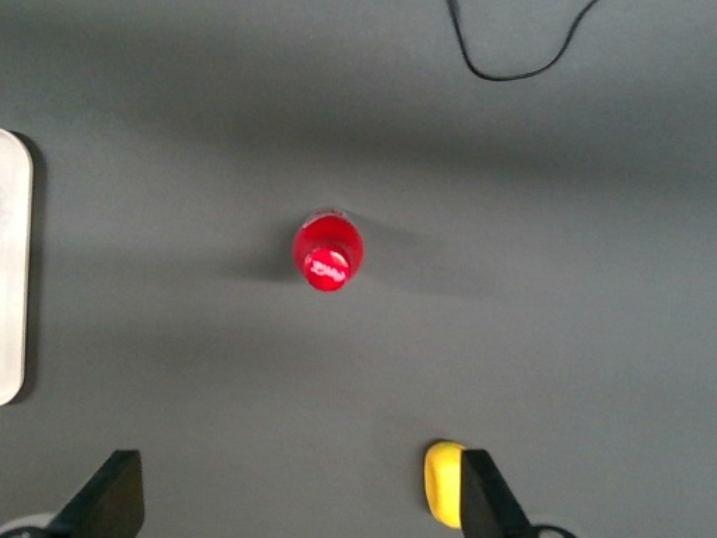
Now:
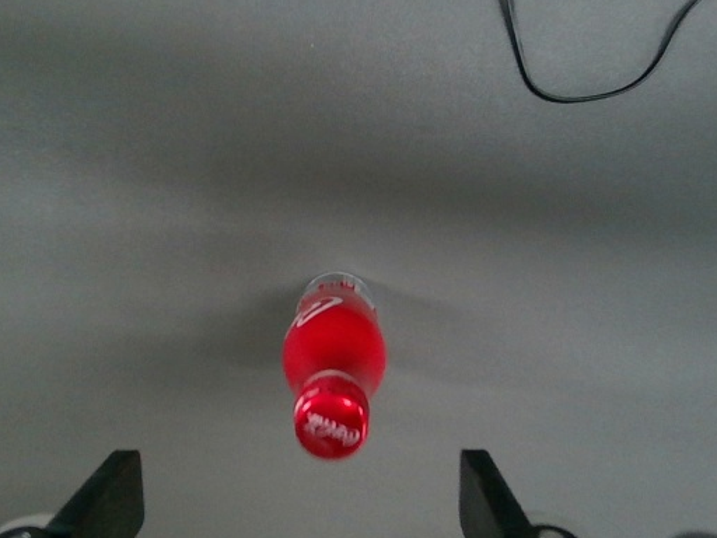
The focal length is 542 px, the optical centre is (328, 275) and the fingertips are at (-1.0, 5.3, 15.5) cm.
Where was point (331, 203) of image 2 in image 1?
[325, 155]
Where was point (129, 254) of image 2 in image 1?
[173, 194]
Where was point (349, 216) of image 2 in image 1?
[338, 165]
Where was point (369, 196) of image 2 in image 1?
[353, 150]
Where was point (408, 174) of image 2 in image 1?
[382, 133]
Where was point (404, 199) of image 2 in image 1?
[379, 152]
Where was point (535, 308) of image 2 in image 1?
[480, 236]
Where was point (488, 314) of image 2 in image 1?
[444, 240]
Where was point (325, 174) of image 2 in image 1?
[321, 133]
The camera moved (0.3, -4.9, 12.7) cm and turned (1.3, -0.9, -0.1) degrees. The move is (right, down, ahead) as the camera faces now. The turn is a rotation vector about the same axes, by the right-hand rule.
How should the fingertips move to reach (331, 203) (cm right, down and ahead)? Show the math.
Match in image 1: (325, 155)
Lens distortion: small
Corrected for the turn = (325, 155) rotated by (-1.3, 0.9, 0.1) degrees = (334, 168)
Disparity in y = 168 - 203 = -35 px
Pixels from centre = 168 - 275 = -107 px
Depth = (focal length · move down - pixels from centre · move ahead) / disparity = (542 · (-4.9) - (-107) · 12.7) / (-35) = (-2655.8 - (-1358.9)) / (-35) = -1296.9 / (-35) = 37.1 cm
Right of the camera = (x - centre x) · depth / focal length = (331 - 328) · 37.1 / 542 = 0.2 cm
Down from the camera = (y - centre y) · depth / focal length = (203 - 275) · 37.1 / 542 = -4.9 cm
Offset = (right, down, depth) - fingertips = (0.2, -4.9, 37.1) - (-1.0, 5.3, 15.5) = (1.2, -10.2, 21.6) cm
If I closed now, would that point be between the fingertips? no
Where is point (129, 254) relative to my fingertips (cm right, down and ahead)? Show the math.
Match in image 1: (173, 194)
Lens distortion: small
Corrected for the turn = (173, 194) rotated by (-1.3, 0.9, 0.1) degrees = (183, 207)
Disparity in x = 183 - 129 = 54 px
Pixels from centre = 183 - 328 = -145 px
Depth = (focal length · move right - pixels from centre · move ahead) / disparity = (542 · 0.3 - (-145) · 12.7) / 54 = (162.6 - (-1841.5)) / 54 = 2004.1 / 54 = 37.1 cm
Right of the camera = (x - centre x) · depth / focal length = (129 - 328) · 37.1 / 542 = -13.6 cm
Down from the camera = (y - centre y) · depth / focal length = (254 - 275) · 37.1 / 542 = -1.4 cm
Offset = (right, down, depth) - fingertips = (-13.6, -1.4, 37.1) - (-1.0, 5.3, 15.5) = (-12.6, -6.7, 21.6) cm
If I closed now, would that point be between the fingertips? no
